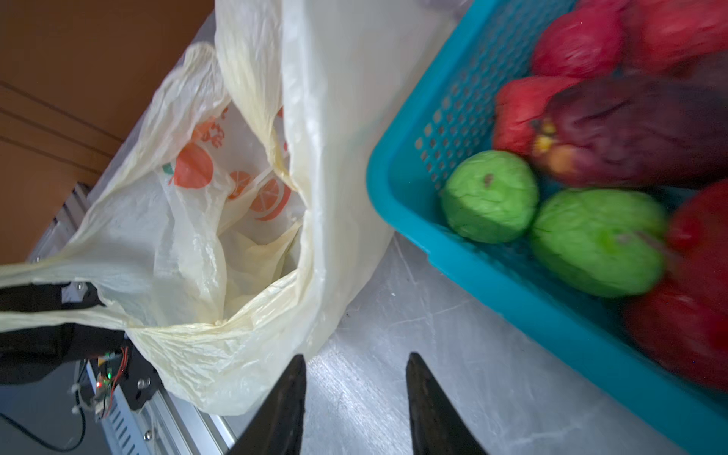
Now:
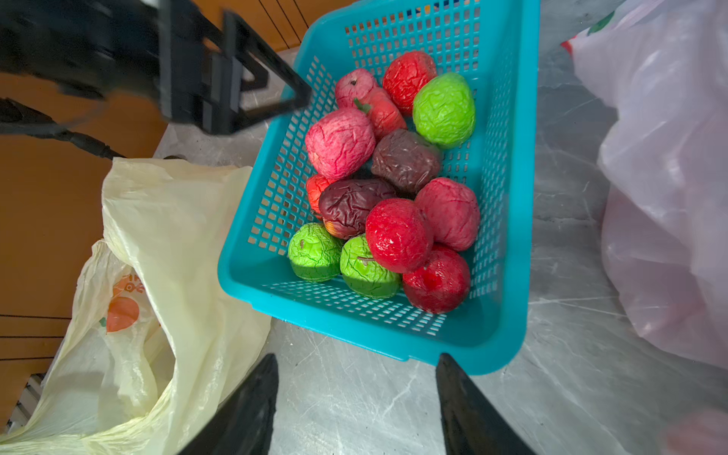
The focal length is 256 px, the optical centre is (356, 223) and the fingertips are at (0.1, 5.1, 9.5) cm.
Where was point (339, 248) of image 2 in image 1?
[538, 207]
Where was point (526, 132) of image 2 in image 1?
out of view
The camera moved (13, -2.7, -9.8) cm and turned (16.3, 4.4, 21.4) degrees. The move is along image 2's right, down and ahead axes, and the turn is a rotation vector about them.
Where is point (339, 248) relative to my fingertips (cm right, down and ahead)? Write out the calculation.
Same point in image 1: (538, 207)
Lens distortion: small
Without the rotation = (538, 207) rotated by (-16.3, -4.4, -21.4) degrees = (504, 219)
Shift in x = 504 − 339 = 165 px
Pixels from centre = 504 − 356 = 148 px
Depth = (focal length × move right − pixels from centre × move ahead) ÷ shift = (256 × 13 − 148 × (-9.8)) ÷ 165 = (3328 − (-1450.4)) ÷ 165 = 4778.4 ÷ 165 = 29.0 cm
Right of the camera ≈ -2.0 cm
Down from the camera ≈ 2.6 cm
Offset = (right, down, depth) − fingertips = (-2.0, 2.6, 29.0) − (0.1, 5.1, 9.5) = (-2.1, -2.5, 19.5) cm
Would the fingertips close on that exact spot? no
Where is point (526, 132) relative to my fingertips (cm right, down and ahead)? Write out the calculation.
Same point in image 1: out of view, so can't triangulate
Depth by eye ≈ 18.3 cm
Right of the camera ≈ 12.2 cm
Down from the camera ≈ -6.1 cm
Offset = (right, down, depth) − fingertips = (12.2, -6.1, 18.3) − (0.1, 5.1, 9.5) = (12.1, -11.2, 8.8) cm
Would the fingertips close on that exact spot? no
